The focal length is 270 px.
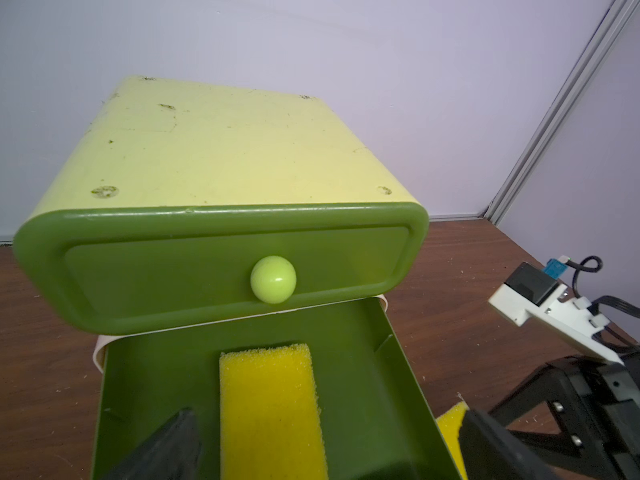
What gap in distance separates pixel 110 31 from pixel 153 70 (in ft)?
0.149

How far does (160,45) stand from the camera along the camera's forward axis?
0.332 meters

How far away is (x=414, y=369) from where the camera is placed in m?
0.329

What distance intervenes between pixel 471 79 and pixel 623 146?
0.992ft

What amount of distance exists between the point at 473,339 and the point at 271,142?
1.248ft

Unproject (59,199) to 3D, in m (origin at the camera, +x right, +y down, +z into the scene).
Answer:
(-0.103, -0.015, 0.110)

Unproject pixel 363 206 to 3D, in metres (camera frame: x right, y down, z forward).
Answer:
(0.025, -0.017, 0.153)

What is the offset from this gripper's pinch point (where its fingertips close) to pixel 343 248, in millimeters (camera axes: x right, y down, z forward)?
(12, -51, 71)

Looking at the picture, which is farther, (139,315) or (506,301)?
(506,301)

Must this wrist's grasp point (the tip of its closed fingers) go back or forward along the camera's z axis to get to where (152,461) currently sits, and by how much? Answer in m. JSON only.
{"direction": "back", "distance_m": 0.025}

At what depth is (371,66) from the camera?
1.355 feet

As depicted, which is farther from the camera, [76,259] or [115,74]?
[115,74]

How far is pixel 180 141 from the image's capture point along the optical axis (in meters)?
0.170

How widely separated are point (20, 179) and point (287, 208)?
44.0 cm

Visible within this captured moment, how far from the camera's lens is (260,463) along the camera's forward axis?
6.02 inches

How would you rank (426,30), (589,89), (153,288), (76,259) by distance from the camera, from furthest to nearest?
(589,89) > (426,30) > (153,288) > (76,259)

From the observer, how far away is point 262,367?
0.194 m

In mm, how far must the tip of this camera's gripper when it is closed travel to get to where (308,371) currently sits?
114

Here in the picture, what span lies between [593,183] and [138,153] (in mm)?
734

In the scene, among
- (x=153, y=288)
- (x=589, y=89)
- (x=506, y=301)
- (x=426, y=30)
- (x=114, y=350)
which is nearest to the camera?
(x=153, y=288)

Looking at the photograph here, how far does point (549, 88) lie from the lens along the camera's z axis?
531 mm

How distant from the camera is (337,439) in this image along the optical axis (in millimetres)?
187

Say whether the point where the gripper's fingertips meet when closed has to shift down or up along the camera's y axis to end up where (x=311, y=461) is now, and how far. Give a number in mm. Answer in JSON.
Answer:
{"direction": "down", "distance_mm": 72}

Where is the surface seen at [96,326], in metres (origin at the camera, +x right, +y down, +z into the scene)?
(-0.111, 0.040, 0.133)

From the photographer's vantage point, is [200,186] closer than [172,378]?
Yes

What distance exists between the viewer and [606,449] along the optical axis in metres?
0.158

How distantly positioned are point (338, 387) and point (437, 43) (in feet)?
1.547
